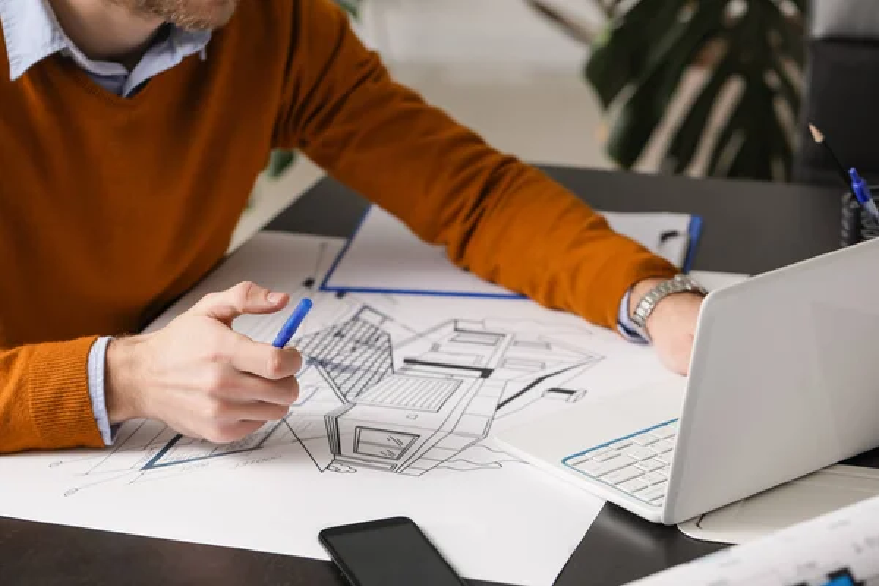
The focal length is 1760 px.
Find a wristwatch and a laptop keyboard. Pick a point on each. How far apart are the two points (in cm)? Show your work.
Wristwatch: at (661, 295), depth ≈ 151.7 cm
Laptop keyboard: at (632, 463), depth ≈ 130.8 cm
Difference across the image ≈ 13.4 cm
Depth difference = 151.7 − 130.8 = 20.9 cm
Straight-line distance = √(difference across the image² + depth difference²) = √(13.4² + 20.9²) = 24.8 cm
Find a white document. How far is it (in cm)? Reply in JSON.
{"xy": [435, 273], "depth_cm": 168.2}
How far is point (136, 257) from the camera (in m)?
1.612
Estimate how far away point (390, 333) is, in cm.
153.8
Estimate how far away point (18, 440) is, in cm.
134.3
